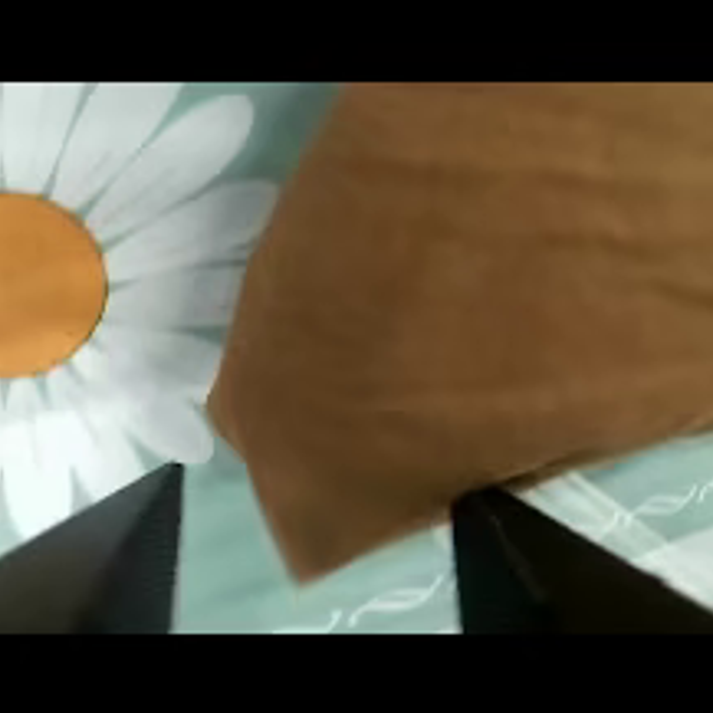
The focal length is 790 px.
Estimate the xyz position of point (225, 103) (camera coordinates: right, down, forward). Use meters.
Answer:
(-0.027, -0.053, 0.164)

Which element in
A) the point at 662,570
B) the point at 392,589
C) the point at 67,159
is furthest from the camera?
the point at 662,570

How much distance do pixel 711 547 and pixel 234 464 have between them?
0.659 ft

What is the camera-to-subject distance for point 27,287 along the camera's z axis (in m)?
0.157

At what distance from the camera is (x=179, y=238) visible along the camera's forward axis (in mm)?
169

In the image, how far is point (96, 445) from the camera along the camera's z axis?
0.576 feet

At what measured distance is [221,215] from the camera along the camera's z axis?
0.563 ft

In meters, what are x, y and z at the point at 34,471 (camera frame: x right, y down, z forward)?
(-0.071, 0.025, 0.171)

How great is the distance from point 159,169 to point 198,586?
0.105m

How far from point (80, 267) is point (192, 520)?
6.9cm

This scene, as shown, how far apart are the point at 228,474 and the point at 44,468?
4.4cm

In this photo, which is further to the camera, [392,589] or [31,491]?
[392,589]

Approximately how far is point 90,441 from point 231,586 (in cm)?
5.8

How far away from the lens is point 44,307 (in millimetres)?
160

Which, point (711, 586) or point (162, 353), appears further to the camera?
point (711, 586)

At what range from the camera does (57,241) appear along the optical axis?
0.516 feet

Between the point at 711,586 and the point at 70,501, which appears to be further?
the point at 711,586

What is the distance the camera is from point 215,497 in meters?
0.194

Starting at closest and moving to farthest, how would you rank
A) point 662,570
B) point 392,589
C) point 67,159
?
point 67,159
point 392,589
point 662,570

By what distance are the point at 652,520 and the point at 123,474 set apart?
0.189 meters

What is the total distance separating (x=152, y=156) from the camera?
161 mm

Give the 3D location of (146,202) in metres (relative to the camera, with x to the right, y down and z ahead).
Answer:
(-0.044, -0.032, 0.163)

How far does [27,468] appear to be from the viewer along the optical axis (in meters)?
0.170
